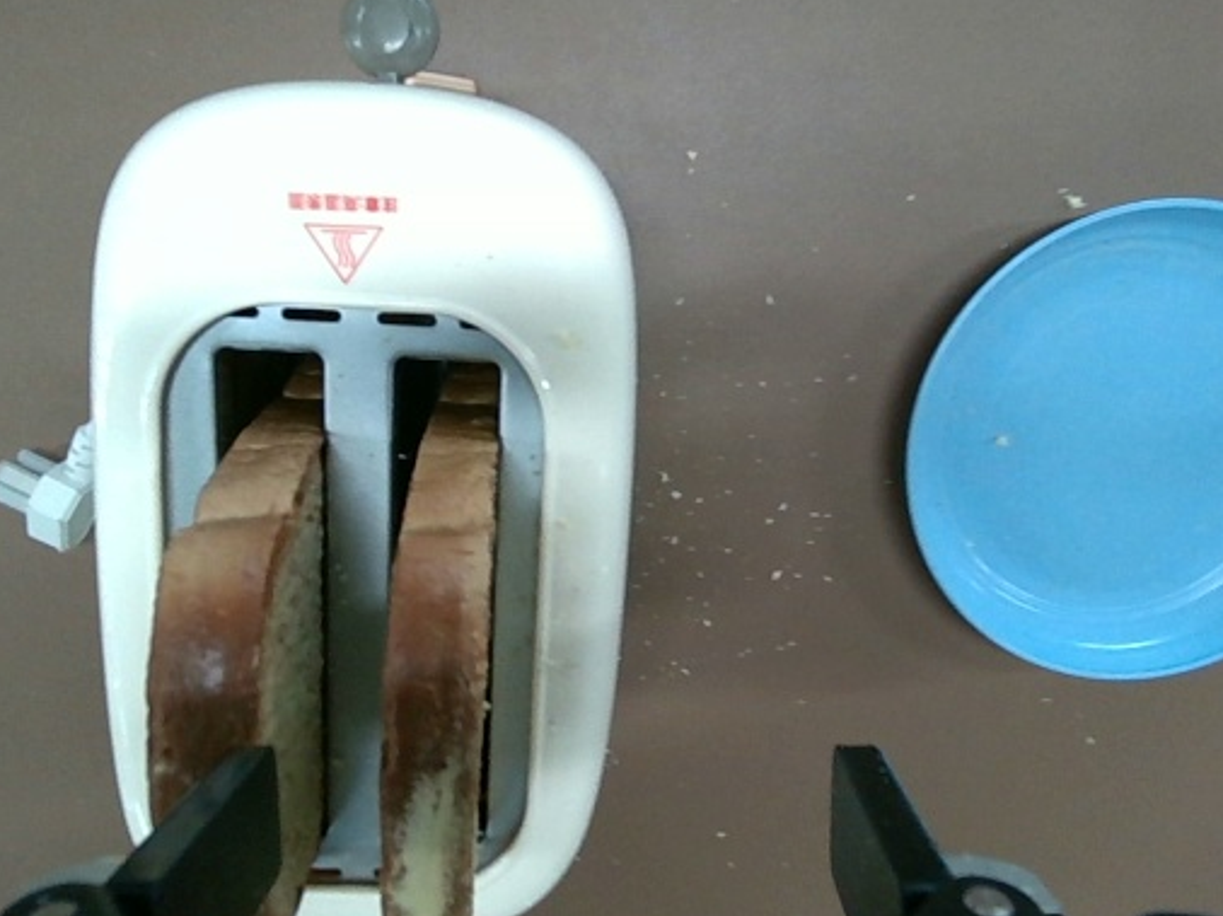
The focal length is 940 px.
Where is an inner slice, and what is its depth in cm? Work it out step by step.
Location: (436, 644)
Edge pixels: (388, 655), (489, 661)
Size in the image = √((489 − 388)² + (661 − 655)²) = 101 px
Physical size ≈ 1.8 cm
Distance = focal length × physical size ÷ size in the image = 940 × 1.8 ÷ 101 = 16.8 cm
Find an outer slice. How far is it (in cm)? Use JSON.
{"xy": [235, 607], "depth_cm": 16.9}
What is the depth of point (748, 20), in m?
0.356
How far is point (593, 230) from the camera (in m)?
0.216
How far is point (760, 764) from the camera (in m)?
0.421
